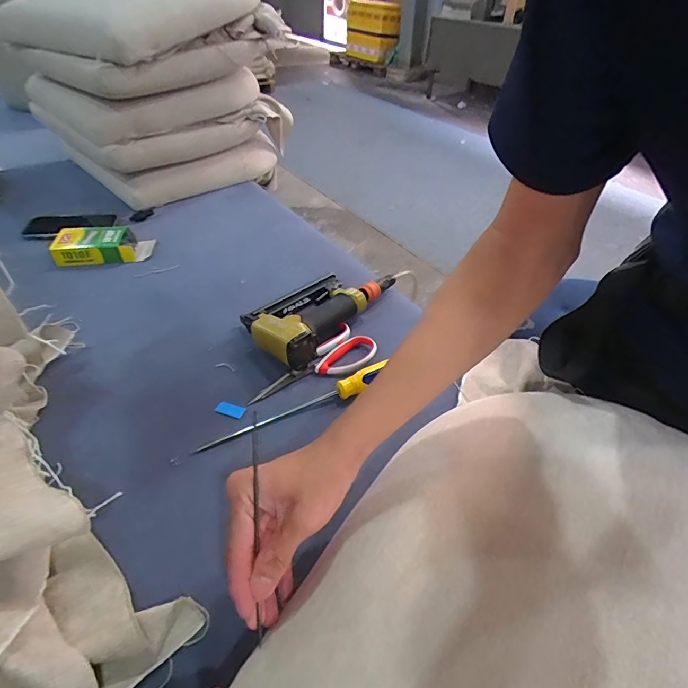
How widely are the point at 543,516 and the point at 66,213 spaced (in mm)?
1006

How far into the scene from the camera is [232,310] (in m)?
0.669

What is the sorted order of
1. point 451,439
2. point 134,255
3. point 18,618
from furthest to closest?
point 134,255 → point 451,439 → point 18,618

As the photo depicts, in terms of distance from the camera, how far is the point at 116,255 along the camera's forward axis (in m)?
0.748

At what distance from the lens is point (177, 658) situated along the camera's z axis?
0.330 m

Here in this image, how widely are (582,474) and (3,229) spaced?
3.441 feet

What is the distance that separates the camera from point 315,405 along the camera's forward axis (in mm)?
518

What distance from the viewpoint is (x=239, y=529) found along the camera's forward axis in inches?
12.07

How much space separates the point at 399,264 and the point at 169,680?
2.120m

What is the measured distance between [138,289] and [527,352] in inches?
23.73

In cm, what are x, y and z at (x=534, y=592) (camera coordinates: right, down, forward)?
(13.8, 18.1, 30.7)

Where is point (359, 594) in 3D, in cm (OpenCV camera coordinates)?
(1.2, 18.5, 31.2)

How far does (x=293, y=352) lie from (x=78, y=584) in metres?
0.307

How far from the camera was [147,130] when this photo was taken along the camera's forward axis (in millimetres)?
862

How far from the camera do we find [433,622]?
0.294 metres

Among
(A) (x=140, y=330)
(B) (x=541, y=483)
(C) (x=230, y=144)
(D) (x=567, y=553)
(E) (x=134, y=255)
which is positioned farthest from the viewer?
(C) (x=230, y=144)

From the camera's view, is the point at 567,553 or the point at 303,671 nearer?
the point at 303,671

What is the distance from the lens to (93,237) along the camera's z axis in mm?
771

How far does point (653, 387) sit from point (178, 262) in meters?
0.734

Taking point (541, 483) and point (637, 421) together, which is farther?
point (637, 421)

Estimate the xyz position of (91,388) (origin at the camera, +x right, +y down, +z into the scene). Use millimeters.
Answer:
(-316, 56, 530)

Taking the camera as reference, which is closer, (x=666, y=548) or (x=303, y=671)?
(x=303, y=671)

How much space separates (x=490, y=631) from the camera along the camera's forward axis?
0.953ft
